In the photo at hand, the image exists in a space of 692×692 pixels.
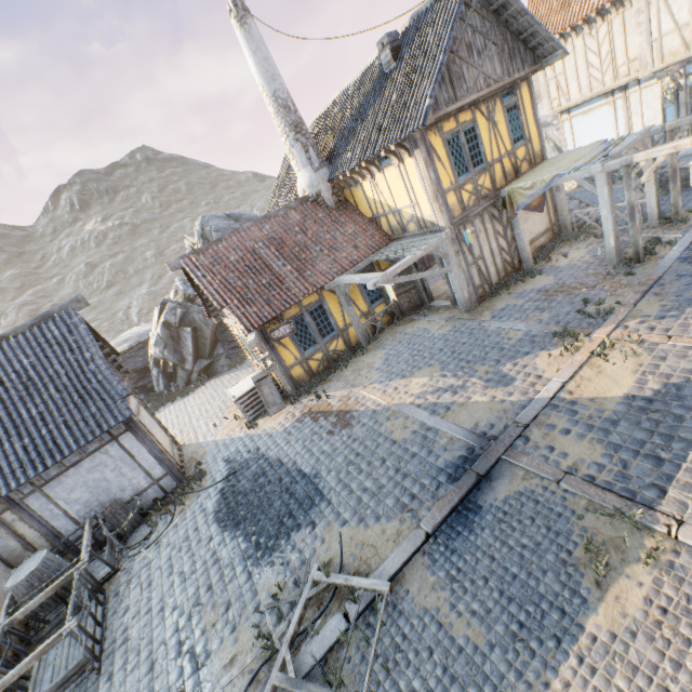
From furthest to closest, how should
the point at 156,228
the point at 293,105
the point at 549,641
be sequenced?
the point at 156,228
the point at 293,105
the point at 549,641

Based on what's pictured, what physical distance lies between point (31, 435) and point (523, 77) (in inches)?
708

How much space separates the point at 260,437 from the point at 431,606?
735 centimetres

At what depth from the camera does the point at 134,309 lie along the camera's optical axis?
162 ft

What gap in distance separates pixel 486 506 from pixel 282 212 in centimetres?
1187

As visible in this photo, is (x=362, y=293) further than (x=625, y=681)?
Yes

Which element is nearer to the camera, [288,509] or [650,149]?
[288,509]

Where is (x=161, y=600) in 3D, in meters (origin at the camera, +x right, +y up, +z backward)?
(-3.83, -5.28, -7.18)

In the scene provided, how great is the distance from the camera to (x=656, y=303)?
26.9 ft

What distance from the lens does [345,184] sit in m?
13.3

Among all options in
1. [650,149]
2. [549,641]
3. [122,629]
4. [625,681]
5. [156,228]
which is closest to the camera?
[625,681]

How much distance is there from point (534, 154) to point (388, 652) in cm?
1492

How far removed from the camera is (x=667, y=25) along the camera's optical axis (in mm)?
12102

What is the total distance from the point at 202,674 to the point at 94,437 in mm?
5757

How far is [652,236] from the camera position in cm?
1089

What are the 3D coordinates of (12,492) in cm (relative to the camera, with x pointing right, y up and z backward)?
(-818, -359, -848)

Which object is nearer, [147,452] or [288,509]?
[288,509]

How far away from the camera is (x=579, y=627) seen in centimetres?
409

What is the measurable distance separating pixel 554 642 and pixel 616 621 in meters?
0.75

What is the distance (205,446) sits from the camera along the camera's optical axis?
1223 cm

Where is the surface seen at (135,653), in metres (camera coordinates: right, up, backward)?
(-3.88, -5.68, -6.39)

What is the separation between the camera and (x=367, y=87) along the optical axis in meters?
12.6

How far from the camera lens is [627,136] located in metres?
10.7
